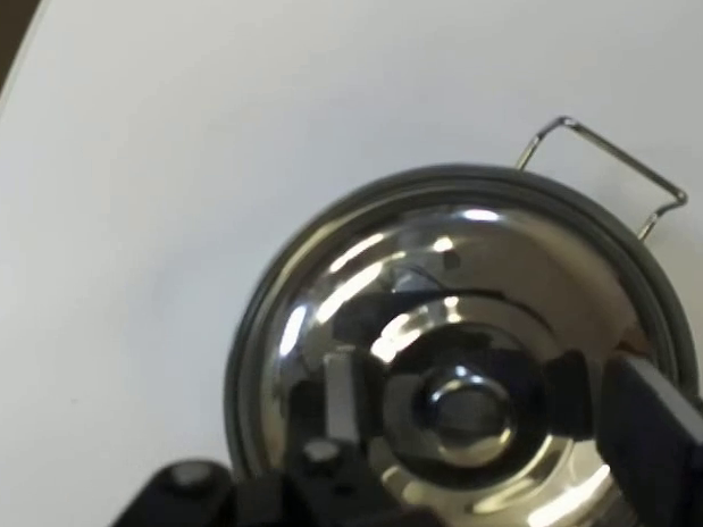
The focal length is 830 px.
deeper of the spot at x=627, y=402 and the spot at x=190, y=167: The spot at x=190, y=167.
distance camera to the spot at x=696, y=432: 14 cm.
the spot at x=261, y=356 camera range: 18 cm.
